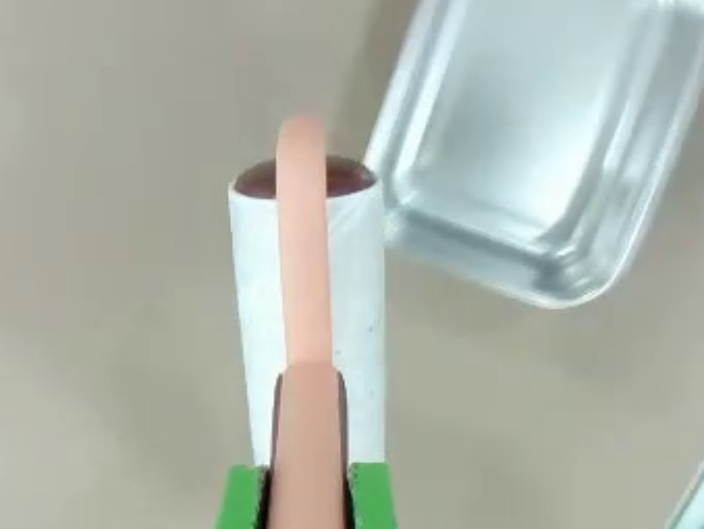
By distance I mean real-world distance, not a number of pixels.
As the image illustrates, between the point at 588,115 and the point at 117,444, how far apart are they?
0.346 meters

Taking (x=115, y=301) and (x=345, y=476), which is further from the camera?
(x=115, y=301)

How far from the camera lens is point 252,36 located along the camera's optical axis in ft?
1.279

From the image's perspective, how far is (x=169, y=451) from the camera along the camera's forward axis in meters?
0.455

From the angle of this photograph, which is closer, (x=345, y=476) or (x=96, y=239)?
(x=345, y=476)

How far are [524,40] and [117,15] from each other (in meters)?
0.222

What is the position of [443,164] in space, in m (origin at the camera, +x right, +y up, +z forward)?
(0.048, 0.052, 0.393)

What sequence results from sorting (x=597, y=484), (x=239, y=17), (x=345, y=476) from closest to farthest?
(x=345, y=476)
(x=239, y=17)
(x=597, y=484)

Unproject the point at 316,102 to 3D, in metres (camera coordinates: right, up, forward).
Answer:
(-0.018, 0.086, 0.394)

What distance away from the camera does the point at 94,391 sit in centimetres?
45.1

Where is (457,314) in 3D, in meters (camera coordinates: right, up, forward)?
(0.058, -0.027, 0.412)

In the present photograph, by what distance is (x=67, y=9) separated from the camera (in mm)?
397

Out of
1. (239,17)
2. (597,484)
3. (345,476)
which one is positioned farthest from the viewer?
(597,484)

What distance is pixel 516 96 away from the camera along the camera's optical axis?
38.0 centimetres

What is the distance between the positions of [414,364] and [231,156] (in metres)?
0.154

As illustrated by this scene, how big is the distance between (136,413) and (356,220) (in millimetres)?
307

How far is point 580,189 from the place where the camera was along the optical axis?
1.270 feet

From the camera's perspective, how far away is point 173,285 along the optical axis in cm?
42.8

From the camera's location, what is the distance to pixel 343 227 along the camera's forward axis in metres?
0.195

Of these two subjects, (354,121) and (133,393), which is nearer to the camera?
(354,121)

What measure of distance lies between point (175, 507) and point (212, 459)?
0.158 feet

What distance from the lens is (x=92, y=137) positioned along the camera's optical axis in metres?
0.413

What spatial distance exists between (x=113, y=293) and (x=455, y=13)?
0.252 m
